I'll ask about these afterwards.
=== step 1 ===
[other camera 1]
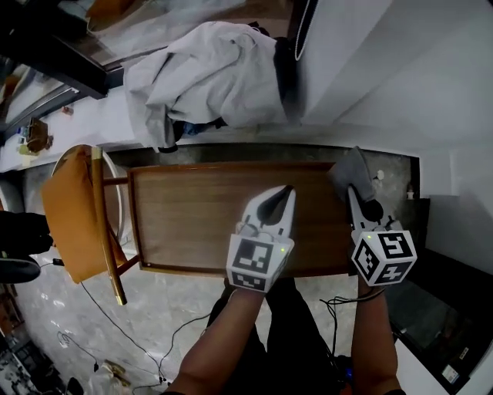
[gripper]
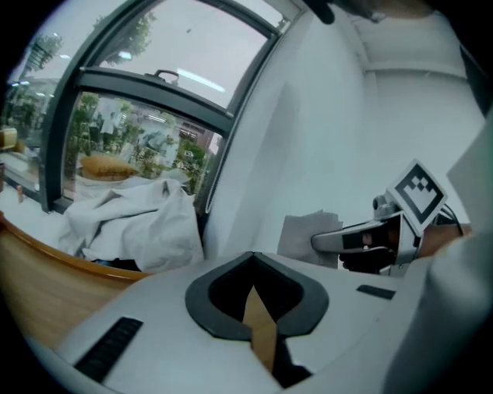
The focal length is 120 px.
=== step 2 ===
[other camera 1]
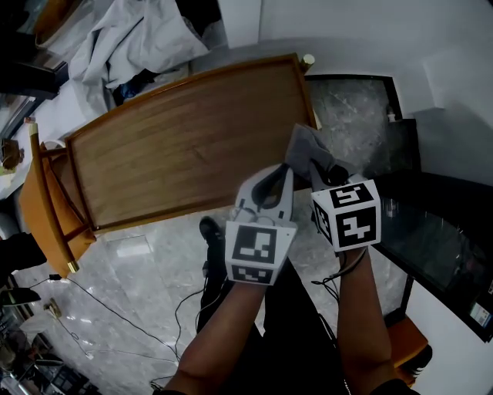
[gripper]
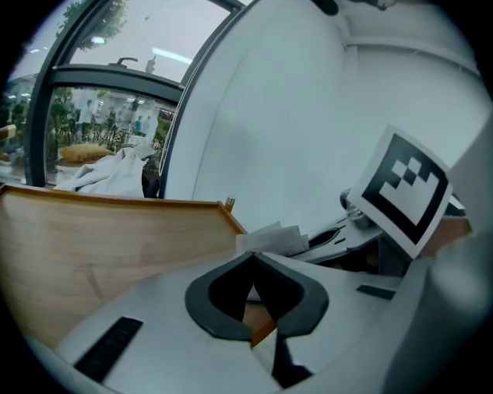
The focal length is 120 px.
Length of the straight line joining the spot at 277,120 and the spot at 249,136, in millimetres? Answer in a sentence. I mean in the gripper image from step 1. The distance of the spot at 277,120 from the spot at 249,136 is about 110 millimetres.
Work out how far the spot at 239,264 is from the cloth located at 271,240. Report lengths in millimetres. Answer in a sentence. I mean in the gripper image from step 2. Going straight from the spot at 239,264 to the cloth located at 271,240 covers 83 millimetres.
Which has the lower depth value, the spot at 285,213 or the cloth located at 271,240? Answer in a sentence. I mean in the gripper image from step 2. For the spot at 285,213 versus the cloth located at 271,240, closer to the camera is the cloth located at 271,240.
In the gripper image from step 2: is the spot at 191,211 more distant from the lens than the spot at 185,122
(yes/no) No
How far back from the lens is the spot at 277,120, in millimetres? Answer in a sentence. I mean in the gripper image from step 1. Along the camera's viewing axis, the spot at 277,120 is 317 millimetres out.
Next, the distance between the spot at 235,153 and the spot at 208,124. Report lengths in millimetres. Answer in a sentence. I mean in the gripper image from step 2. In the real scene, the spot at 235,153 and the spot at 208,124 are separated by 180 millimetres, point to point.
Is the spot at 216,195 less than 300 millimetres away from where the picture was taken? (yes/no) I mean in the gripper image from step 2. No
